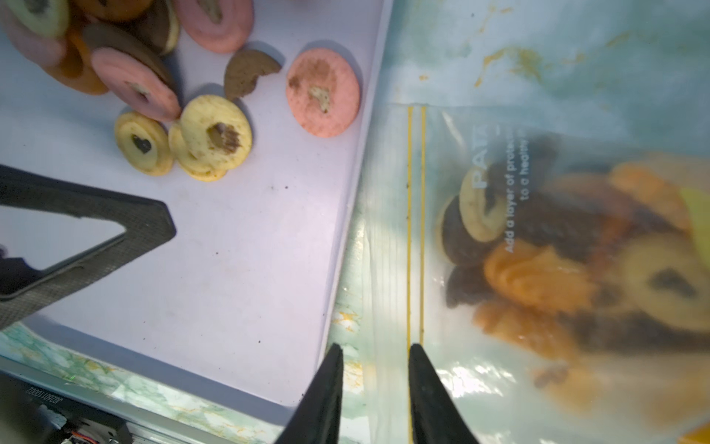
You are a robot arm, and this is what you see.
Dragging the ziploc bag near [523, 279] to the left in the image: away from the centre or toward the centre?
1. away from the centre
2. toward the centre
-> 2
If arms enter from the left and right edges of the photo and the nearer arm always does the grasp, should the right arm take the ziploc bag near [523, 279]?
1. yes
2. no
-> 1
